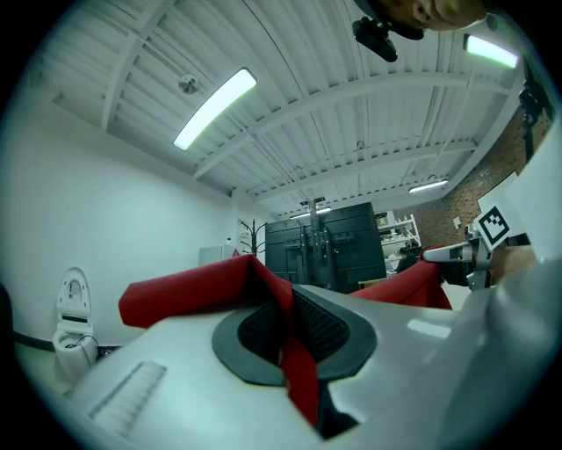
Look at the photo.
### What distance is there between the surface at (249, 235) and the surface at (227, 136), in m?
1.89 m

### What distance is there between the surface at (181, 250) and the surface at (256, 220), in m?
1.79 m

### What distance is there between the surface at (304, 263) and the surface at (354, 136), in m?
1.95 m

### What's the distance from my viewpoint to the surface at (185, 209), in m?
1.77 m

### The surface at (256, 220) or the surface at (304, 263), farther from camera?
the surface at (256, 220)

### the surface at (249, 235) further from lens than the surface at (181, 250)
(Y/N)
Y

